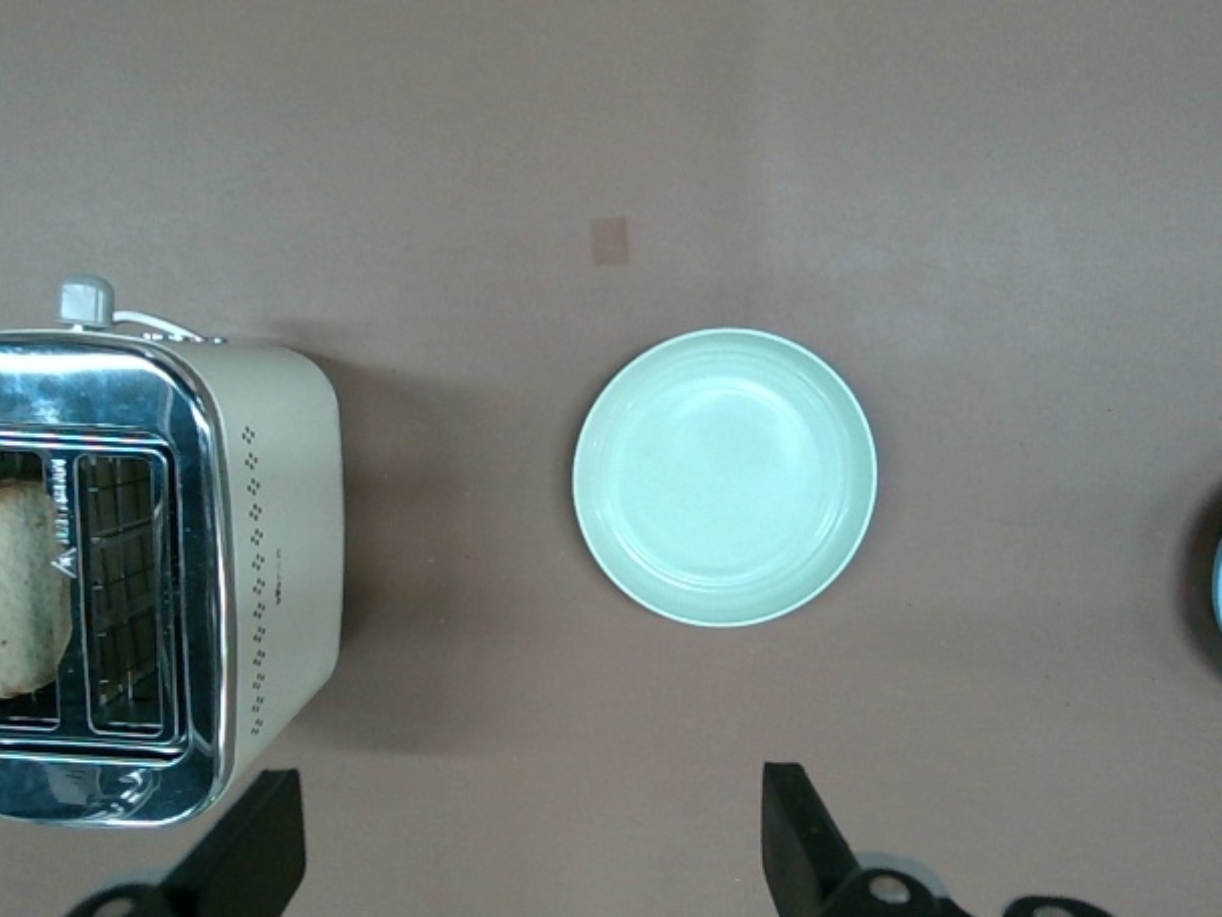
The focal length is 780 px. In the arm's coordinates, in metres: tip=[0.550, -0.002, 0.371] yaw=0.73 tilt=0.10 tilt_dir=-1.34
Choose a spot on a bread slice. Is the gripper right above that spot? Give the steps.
Bread slice: pixel (3, 590)
Spot straight below the gripper: (596, 490)
Error right in the image ~ -0.272 m
Error up in the image ~ -0.013 m
Image right, in the arm's axes = (cos(yaw), sin(yaw)) = (cos(0.73), sin(0.73)) = (0.745, 0.667)
Image up, in the arm's axes = (-sin(yaw), cos(yaw)) = (-0.667, 0.745)
Move = error right * image right + error up * image up = -0.272 * (0.745, 0.667) + (-0.013) * (-0.667, 0.745) = (-0.194, -0.191) m
Goal = tip + move = (0.550, -0.002) + (-0.194, -0.191) = (0.356, -0.193) m
Distance to move = sqrt((-0.194)**2 + (-0.191)**2) = 0.272 m
Lined up (within 0.02 m)? 0.272 >= 0.02, so no
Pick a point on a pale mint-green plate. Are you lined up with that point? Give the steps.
Pale mint-green plate: pixel (725, 480)
Spot straight below the gripper: (596, 490)
Error right in the image ~ 0.087 m
Error up in the image ~ 0.004 m
Image right, in the arm's axes = (cos(yaw), sin(yaw)) = (cos(0.73), sin(0.73)) = (0.745, 0.667)
Image up, in the arm's axes = (-sin(yaw), cos(yaw)) = (-0.667, 0.745)
Move = error right * image right + error up * image up = 0.087 * (0.745, 0.667) + 0.004 * (-0.667, 0.745) = (0.062, 0.061) m
Goal = tip + move = (0.550, -0.002) + (0.062, 0.061) = (0.612, 0.059) m
Distance to move = sqrt(0.062**2 + 0.061**2) = 0.087 m
Lined up (within 0.02 m)? 0.087 >= 0.02, so no
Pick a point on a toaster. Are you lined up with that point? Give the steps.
Toaster: pixel (185, 456)
Spot straight below the gripper: (596, 490)
Error right in the image ~ -0.183 m
Error up in the image ~ 0.047 m
Image right, in the arm's axes = (cos(yaw), sin(yaw)) = (cos(0.73), sin(0.73)) = (0.745, 0.667)
Image up, in the arm's axes = (-sin(yaw), cos(yaw)) = (-0.667, 0.745)
Move = error right * image right + error up * image up = -0.183 * (0.745, 0.667) + 0.047 * (-0.667, 0.745) = (-0.168, -0.087) m
Goal = tip + move = (0.550, -0.002) + (-0.168, -0.087) = (0.382, -0.089) m
Distance to move = sqrt((-0.168)**2 + (-0.087)**2) = 0.189 m
Lined up (within 0.02 m)? 0.189 >= 0.02, so no
